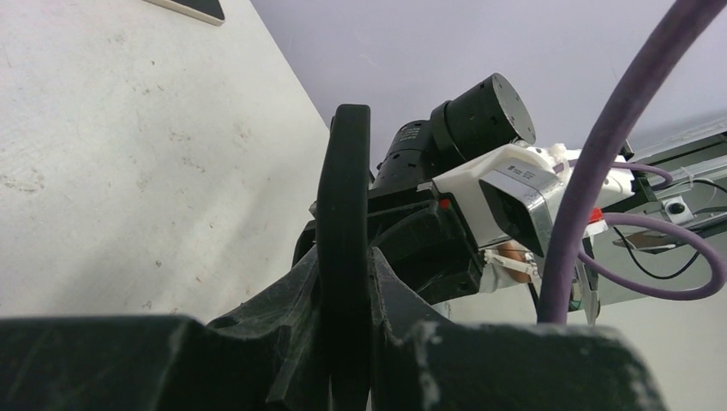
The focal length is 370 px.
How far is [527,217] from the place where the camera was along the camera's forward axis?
17.9 centimetres

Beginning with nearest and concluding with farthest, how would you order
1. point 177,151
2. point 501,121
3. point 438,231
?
point 438,231 → point 501,121 → point 177,151

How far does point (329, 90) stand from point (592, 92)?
513 mm

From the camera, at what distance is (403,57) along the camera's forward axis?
0.706m

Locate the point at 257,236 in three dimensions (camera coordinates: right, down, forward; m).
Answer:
(-0.127, 0.033, 0.454)

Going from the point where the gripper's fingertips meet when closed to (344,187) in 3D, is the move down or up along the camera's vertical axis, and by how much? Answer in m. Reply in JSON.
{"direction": "up", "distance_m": 0.022}

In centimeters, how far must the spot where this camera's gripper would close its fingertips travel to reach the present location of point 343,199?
7.1

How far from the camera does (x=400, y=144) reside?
29.2 cm

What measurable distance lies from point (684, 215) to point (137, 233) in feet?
3.024

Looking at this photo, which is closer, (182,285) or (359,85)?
(182,285)

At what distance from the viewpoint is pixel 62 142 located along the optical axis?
0.284 metres

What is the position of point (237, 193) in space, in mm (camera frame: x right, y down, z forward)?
(-150, -19, 445)

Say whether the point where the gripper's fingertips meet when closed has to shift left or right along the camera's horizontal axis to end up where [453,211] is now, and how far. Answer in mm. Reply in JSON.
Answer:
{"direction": "right", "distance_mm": 58}

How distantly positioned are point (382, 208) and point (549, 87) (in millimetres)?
636

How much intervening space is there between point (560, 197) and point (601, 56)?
65.9cm

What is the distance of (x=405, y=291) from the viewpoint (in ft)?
0.314

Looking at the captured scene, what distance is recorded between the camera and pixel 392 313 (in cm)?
8.1

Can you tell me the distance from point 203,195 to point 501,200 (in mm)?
316

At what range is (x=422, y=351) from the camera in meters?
0.033

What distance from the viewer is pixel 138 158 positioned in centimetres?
34.0

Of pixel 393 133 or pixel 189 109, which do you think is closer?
pixel 189 109

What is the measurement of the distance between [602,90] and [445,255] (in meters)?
0.676

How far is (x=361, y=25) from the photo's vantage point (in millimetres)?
683

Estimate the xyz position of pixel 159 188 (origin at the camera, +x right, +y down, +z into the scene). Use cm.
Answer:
(-19.2, -2.0, 35.1)

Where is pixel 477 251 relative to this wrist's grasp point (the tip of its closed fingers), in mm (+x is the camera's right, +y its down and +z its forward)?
(78, 9, 84)

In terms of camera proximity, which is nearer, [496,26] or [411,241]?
[411,241]

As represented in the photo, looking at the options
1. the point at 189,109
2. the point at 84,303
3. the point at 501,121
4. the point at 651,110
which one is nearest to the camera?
the point at 501,121
